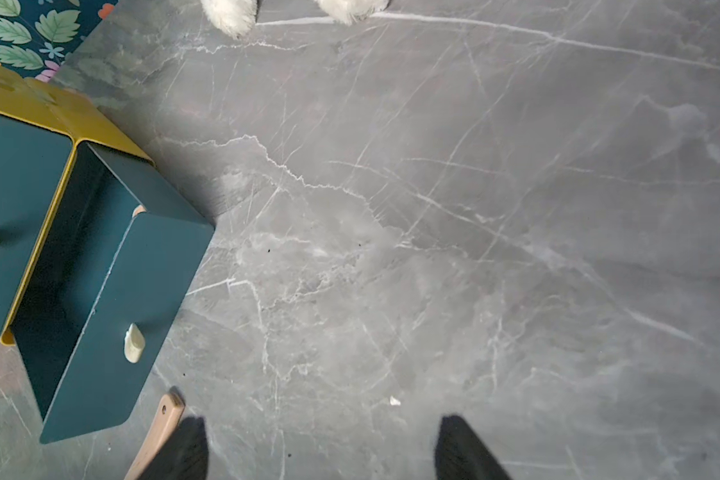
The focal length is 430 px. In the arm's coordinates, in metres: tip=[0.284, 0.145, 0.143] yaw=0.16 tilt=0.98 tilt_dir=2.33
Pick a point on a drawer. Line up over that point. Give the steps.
Drawer: pixel (9, 160)
Spot straight below the gripper: (507, 389)
Gap right in the picture ≈ -0.303 m
Gap up in the picture ≈ 0.137 m
Picture right, in the arm's axes = (cos(yaw), sin(yaw)) = (cos(0.16), sin(0.16)) = (0.987, 0.159)
Picture up, in the arm's axes = (-sin(yaw), cos(yaw)) = (-0.159, 0.987)
Move = gap right × picture right + gap up × picture up = -0.303 × (0.987, 0.159) + 0.137 × (-0.159, 0.987) = (-0.321, 0.087) m
Goal = tip + move = (0.284, 0.145) + (-0.321, 0.087) = (-0.037, 0.232) m
Distance to move = √((-0.321)² + 0.087²) = 0.333 m
Already lined up (within 0.02 m)? 0.333 ≥ 0.02, so no
